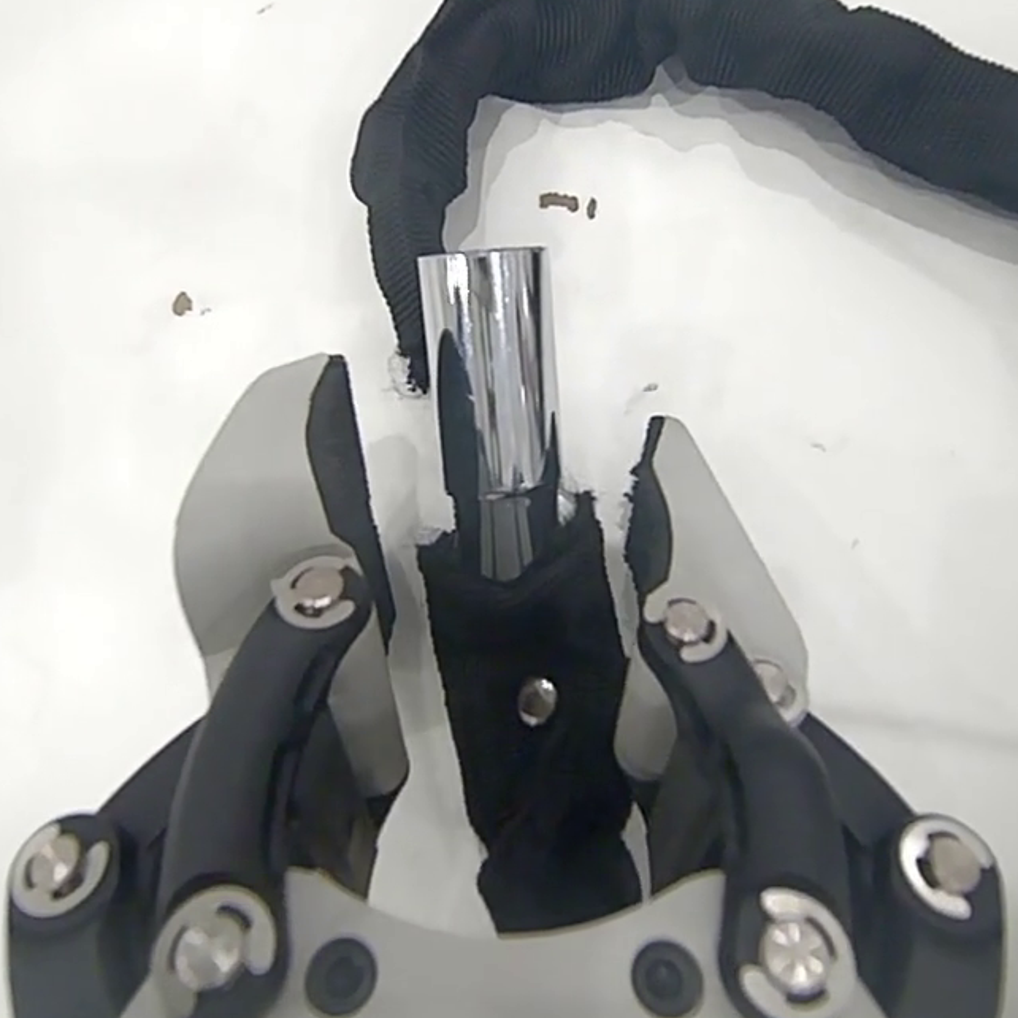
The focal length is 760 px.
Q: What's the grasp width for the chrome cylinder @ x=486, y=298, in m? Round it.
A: 0.02
